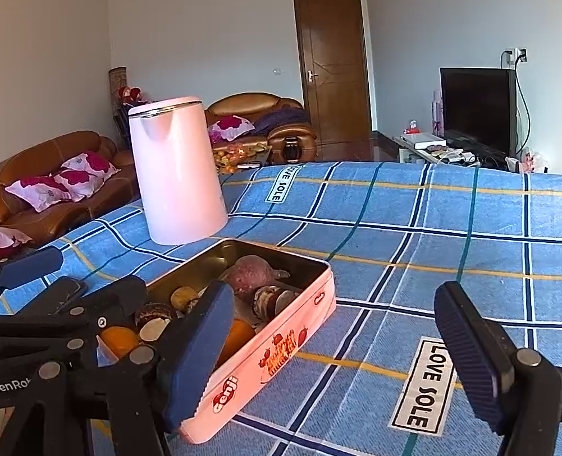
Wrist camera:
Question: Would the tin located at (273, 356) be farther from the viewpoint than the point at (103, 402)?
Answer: Yes

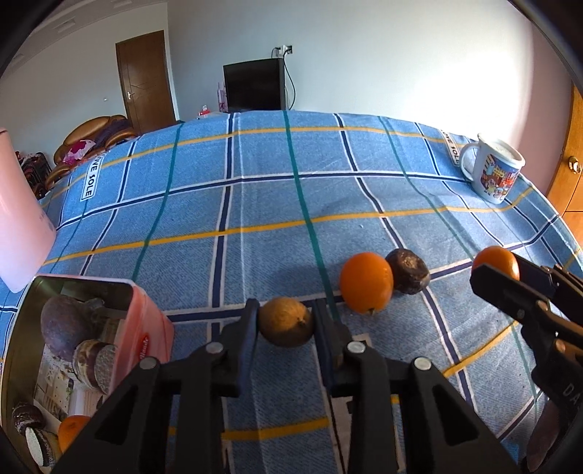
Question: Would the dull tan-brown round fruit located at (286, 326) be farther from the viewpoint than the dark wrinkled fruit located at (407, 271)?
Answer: No

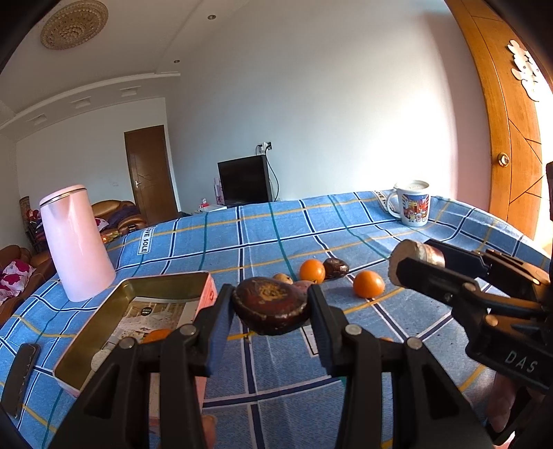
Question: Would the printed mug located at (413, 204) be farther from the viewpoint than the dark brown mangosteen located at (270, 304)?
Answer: Yes

